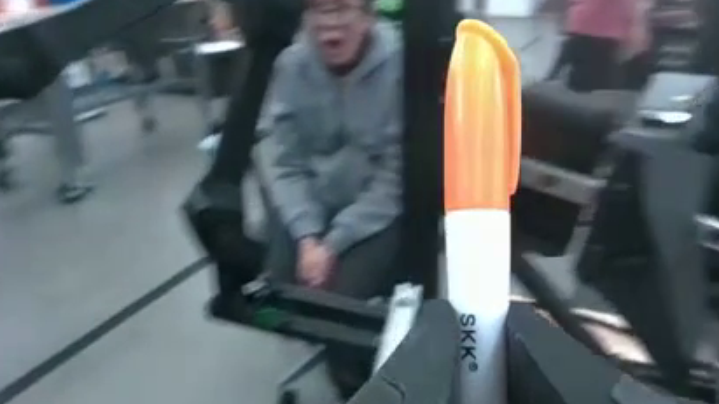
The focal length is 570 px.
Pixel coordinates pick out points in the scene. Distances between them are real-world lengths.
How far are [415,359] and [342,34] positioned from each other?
3.960 feet

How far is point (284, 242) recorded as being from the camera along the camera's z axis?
4.617ft

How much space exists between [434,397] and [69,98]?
360.6 centimetres

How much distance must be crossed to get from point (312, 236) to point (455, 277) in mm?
1269

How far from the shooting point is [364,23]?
1231mm

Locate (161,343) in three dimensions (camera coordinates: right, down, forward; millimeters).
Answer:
(-670, 488, 2010)

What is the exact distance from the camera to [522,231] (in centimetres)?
22.1

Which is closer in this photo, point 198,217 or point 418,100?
point 418,100

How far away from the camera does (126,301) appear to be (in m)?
2.269

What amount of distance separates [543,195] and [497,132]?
0.376 ft

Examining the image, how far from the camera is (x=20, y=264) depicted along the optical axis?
257.9 centimetres

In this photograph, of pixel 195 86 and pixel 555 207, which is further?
pixel 195 86

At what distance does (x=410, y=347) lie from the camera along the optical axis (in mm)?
84

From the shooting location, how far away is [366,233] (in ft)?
4.406

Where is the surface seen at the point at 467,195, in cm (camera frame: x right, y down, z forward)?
(2.0, -0.1, 10.3)

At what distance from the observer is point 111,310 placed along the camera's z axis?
2.224m

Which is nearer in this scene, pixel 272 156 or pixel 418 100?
pixel 418 100

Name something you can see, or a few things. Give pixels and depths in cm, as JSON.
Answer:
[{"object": "orange cap", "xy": [483, 83], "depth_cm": 10.5}, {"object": "orange-capped marker", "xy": [480, 170], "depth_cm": 10.4}, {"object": "person", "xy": [328, 118], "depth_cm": 136.0}]
